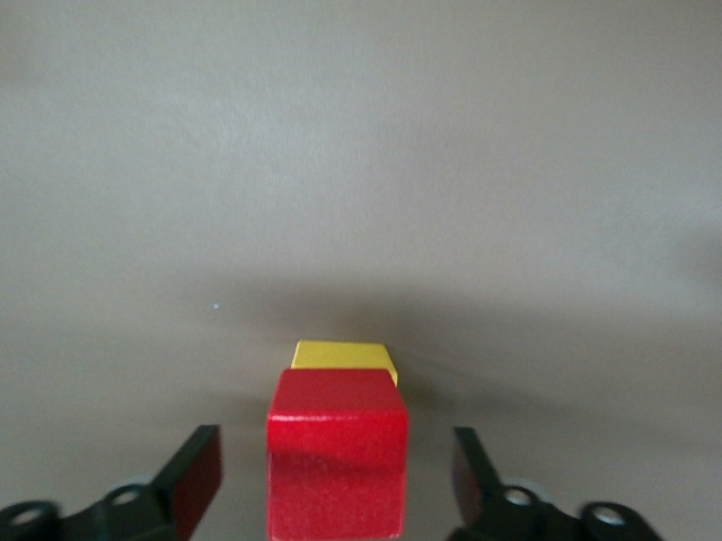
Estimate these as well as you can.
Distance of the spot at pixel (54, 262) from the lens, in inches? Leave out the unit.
9.0

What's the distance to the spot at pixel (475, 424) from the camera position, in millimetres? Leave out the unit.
261

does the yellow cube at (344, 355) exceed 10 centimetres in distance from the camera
yes

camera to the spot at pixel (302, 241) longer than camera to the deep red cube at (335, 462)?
yes

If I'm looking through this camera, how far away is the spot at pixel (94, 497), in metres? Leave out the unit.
0.245

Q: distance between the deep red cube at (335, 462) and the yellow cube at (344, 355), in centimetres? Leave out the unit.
7.5

